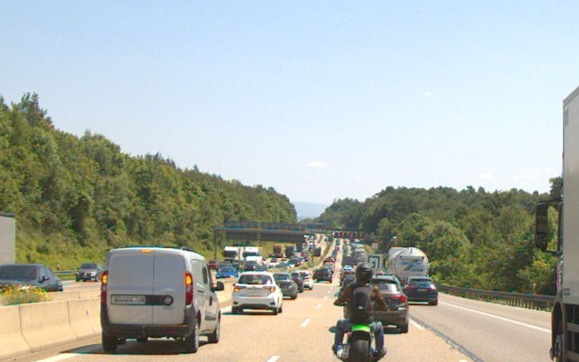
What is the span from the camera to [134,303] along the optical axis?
20.9m

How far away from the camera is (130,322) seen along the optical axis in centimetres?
2082

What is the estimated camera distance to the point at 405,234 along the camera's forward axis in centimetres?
7839

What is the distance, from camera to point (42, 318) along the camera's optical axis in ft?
74.0

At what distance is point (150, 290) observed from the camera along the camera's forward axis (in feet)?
68.4

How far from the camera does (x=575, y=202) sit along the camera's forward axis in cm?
1556

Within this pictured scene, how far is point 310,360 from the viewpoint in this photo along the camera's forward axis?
20.7m

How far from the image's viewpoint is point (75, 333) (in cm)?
2443

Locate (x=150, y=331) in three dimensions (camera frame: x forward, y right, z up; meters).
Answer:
(20.66, -2.45, -2.55)

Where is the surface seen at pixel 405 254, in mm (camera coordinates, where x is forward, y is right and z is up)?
(78226, 7859, -4696)

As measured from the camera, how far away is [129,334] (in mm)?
20681
